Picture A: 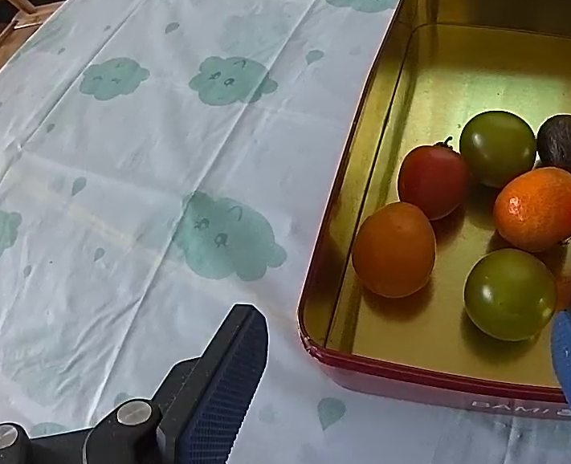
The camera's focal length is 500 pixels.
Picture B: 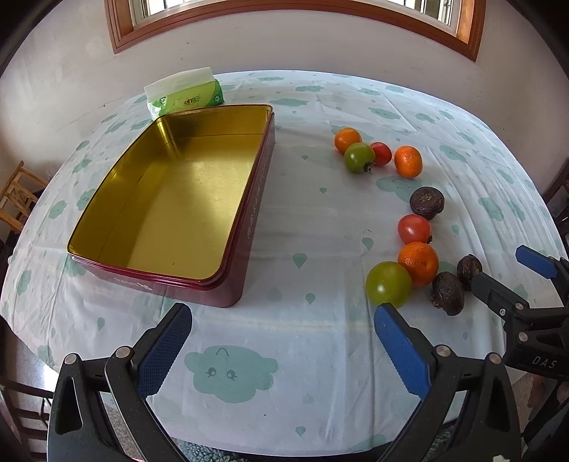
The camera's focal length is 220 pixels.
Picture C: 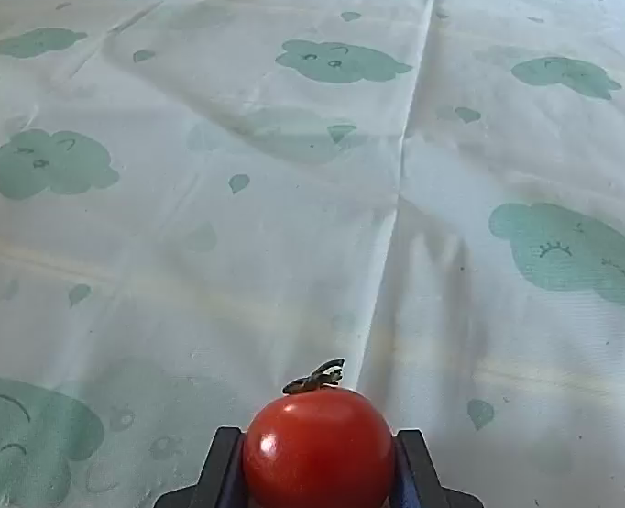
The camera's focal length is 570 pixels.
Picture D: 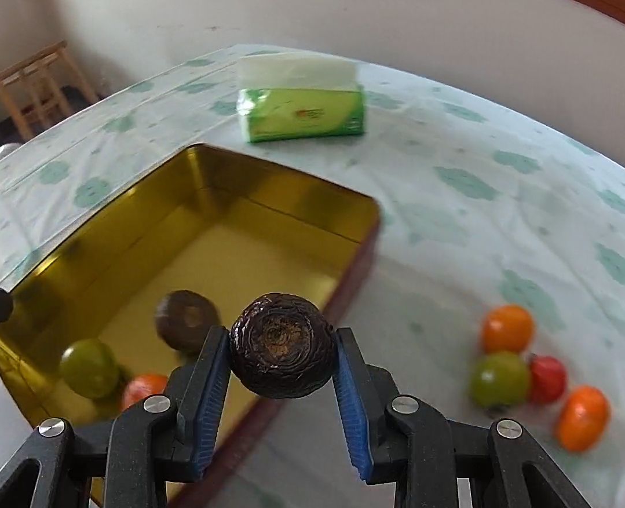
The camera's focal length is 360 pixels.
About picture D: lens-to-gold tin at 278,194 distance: 279 millimetres
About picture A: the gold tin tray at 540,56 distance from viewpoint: 259 millimetres
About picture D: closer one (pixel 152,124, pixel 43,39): Pixel 152,124
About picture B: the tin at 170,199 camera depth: 220 millimetres
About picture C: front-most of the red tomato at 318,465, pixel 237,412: The red tomato at 318,465
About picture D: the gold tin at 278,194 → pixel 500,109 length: 408 millimetres
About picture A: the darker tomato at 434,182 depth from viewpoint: 207 millimetres
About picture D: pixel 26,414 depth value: 124 millimetres
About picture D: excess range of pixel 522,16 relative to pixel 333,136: 115 millimetres
